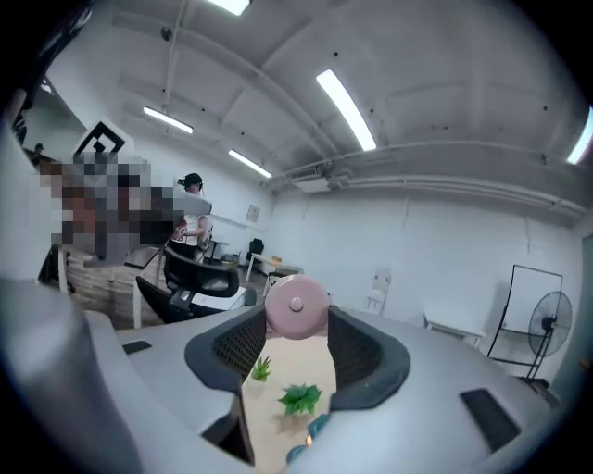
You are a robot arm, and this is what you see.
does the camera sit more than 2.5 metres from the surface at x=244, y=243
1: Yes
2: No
1
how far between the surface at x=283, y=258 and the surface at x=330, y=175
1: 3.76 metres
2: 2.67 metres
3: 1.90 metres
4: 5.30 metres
2
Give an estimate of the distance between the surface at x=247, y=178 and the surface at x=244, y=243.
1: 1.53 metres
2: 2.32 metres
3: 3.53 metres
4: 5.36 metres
2
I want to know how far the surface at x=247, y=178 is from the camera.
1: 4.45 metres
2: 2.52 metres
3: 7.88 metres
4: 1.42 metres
1
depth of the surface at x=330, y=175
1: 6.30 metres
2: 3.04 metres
2
